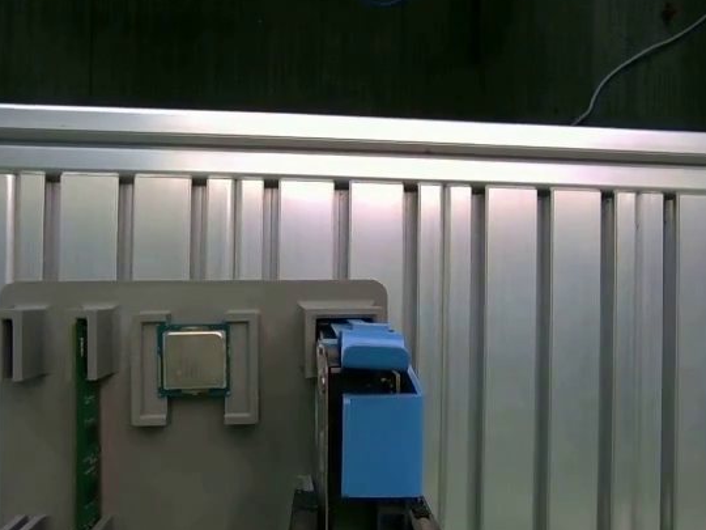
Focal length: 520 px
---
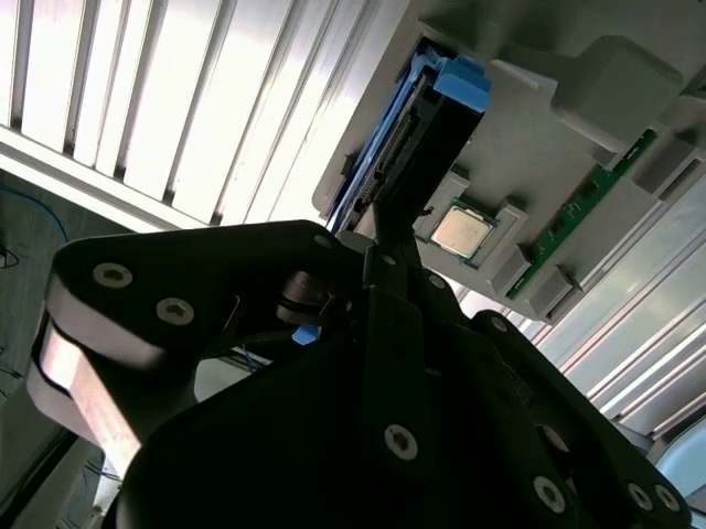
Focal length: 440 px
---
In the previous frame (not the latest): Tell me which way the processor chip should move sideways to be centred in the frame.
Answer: right
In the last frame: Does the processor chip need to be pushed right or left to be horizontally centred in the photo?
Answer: left
